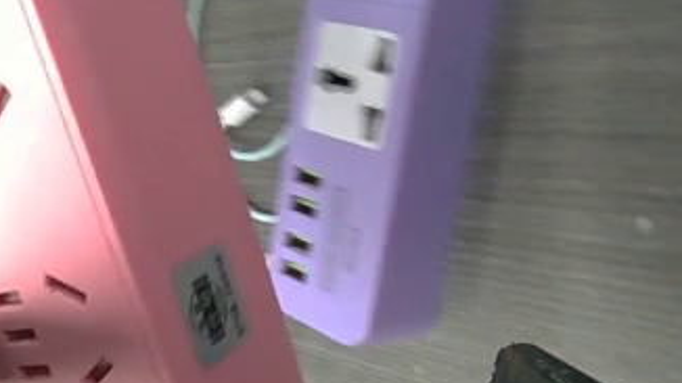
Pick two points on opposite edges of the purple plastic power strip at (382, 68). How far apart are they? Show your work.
Real span: about 5.7 cm
Edges: (300, 55), (482, 84)
Span in the image = sqrt((482 - 300)^2 + (84 - 55)^2) = 184 px
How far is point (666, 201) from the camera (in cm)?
22.8
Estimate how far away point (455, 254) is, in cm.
28.2
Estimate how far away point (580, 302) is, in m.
0.249
